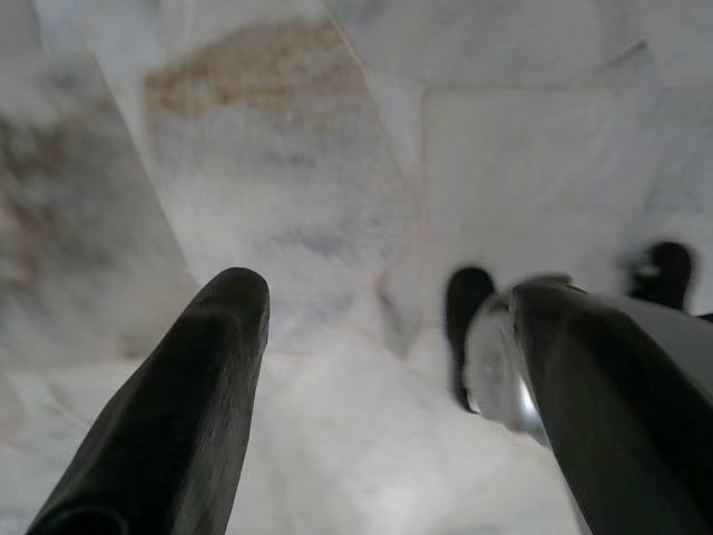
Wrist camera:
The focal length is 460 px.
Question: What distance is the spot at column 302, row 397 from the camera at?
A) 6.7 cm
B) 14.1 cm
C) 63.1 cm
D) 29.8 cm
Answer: C

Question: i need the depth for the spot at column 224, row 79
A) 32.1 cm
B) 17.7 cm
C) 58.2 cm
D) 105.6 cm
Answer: C

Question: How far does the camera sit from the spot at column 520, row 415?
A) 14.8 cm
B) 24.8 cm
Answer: B

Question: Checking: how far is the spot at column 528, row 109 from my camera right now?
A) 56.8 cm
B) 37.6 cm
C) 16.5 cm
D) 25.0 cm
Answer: A

